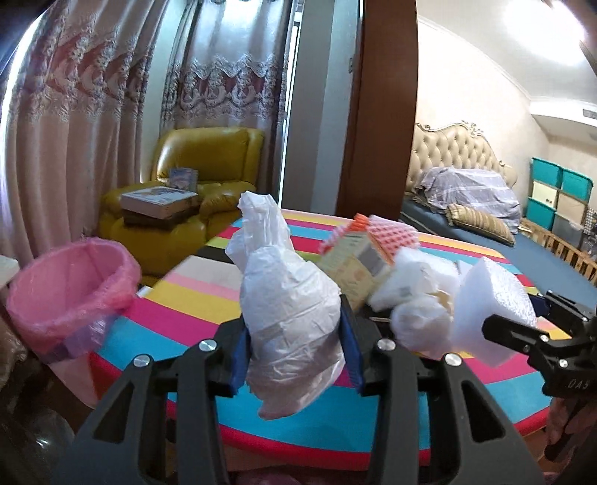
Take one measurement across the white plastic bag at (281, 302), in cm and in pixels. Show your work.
True size: about 4.6 cm
Opposite edges: (241, 309), (340, 294)
Size in pixels = sqrt((340 - 241)^2 + (309 - 294)^2) = 100 px
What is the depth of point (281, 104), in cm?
154.9
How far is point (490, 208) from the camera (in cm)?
148.6
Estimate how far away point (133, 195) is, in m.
0.923
